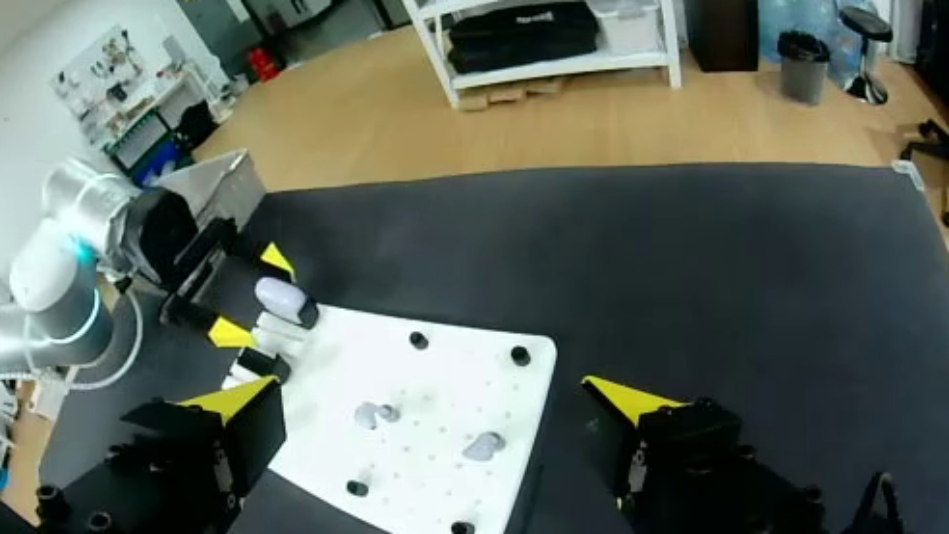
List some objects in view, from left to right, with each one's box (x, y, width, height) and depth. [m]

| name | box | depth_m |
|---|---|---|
| light gray oval object | [255, 278, 52, 46] | 0.329 |
| gray plastic peg | [355, 401, 46, 29] | 0.245 |
| black bag | [449, 0, 149, 73] | 1.782 |
| white metal shelf | [451, 50, 220, 41] | 1.628 |
| light gray oval object | [463, 432, 42, 31] | 0.217 |

